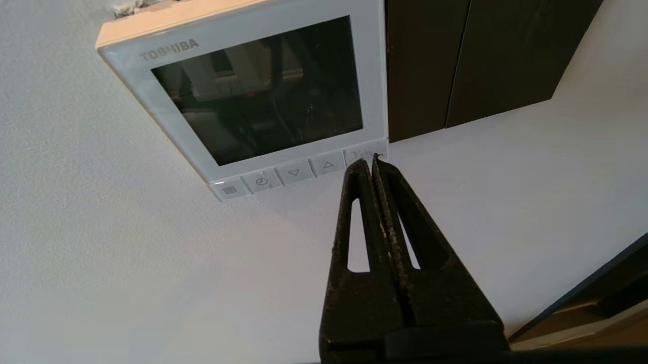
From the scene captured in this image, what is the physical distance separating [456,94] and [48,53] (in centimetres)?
16.2

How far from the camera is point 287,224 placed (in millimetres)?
227

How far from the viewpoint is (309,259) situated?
0.272 metres

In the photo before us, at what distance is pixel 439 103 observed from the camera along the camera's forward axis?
0.480 ft

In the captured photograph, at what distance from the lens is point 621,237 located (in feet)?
1.231

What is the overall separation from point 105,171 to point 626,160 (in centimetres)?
35.9

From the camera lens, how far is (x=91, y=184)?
0.171 metres

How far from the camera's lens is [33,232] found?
19.3 cm

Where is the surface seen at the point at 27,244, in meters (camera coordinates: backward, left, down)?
(-0.201, 0.186, 0.038)

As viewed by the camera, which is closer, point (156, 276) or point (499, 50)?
point (499, 50)

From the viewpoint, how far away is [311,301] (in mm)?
340

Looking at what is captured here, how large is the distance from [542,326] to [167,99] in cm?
84.7

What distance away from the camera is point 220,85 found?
0.106m

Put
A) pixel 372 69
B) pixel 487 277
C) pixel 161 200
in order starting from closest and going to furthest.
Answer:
pixel 372 69 → pixel 161 200 → pixel 487 277

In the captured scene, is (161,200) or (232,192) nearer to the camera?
(232,192)

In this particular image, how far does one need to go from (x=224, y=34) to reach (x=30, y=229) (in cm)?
18.8

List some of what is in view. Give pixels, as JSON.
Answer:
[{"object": "end button", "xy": [360, 152]}]

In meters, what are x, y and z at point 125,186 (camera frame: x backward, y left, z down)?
(-0.176, 0.109, 0.001)
